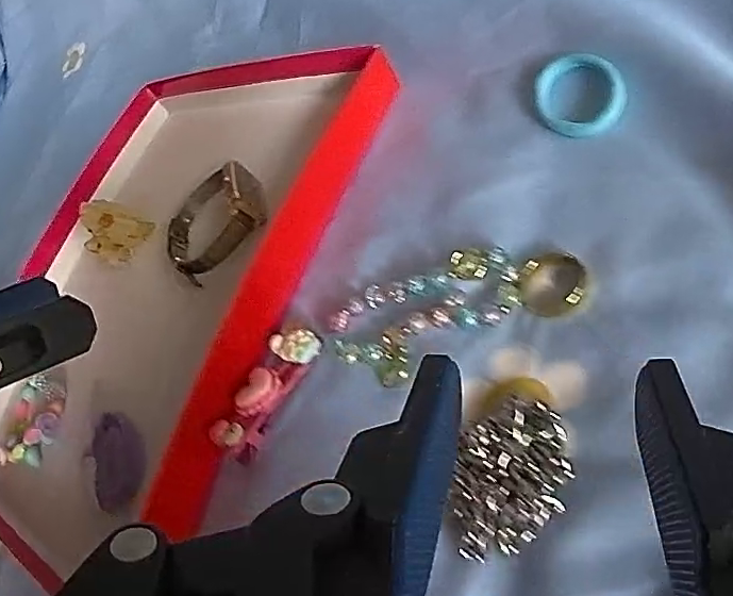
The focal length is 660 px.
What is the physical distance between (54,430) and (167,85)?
234mm

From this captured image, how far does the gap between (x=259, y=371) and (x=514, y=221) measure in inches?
4.42

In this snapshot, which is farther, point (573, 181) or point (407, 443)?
point (573, 181)

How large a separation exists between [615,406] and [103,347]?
26.7 centimetres

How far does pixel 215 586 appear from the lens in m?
0.078

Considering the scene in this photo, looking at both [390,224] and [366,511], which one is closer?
[366,511]

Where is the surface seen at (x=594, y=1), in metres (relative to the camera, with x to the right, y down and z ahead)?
(0.092, -0.125, 0.242)

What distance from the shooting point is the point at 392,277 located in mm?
251

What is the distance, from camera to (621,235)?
0.659 feet

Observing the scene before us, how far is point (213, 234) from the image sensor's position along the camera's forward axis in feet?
1.089

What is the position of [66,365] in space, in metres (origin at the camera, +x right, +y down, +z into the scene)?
(-0.174, 0.042, 0.347)

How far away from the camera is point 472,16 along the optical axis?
29.1 centimetres

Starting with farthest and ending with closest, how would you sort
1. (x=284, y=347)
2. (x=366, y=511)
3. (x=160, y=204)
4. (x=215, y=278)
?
(x=160, y=204), (x=215, y=278), (x=284, y=347), (x=366, y=511)

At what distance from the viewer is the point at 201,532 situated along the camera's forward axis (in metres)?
0.236

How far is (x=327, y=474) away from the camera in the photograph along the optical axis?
21.8cm

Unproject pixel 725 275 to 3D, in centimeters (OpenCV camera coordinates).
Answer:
(10.5, -0.5, 17.3)

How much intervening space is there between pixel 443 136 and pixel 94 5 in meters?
0.570

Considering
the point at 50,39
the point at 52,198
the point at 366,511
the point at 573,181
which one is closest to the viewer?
the point at 366,511

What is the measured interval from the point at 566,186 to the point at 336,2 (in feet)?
0.765

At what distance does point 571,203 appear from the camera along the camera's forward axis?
21.9cm

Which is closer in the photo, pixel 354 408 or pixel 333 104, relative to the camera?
pixel 354 408

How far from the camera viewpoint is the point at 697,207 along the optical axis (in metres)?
0.188

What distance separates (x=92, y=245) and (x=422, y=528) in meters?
0.329
